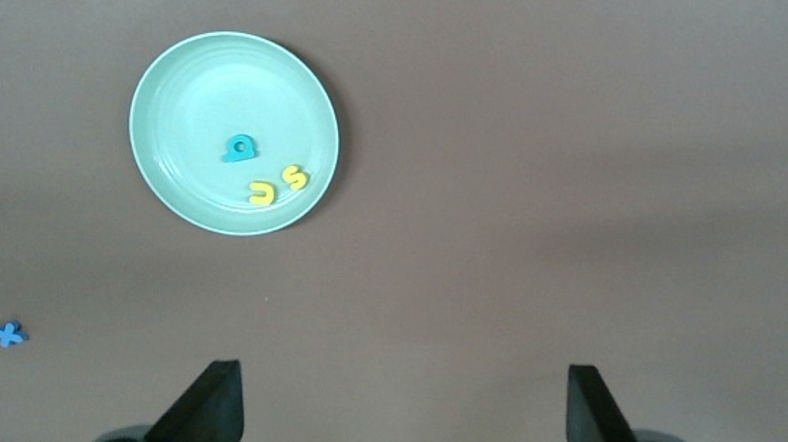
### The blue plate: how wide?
199 mm.

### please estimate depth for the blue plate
544 mm.

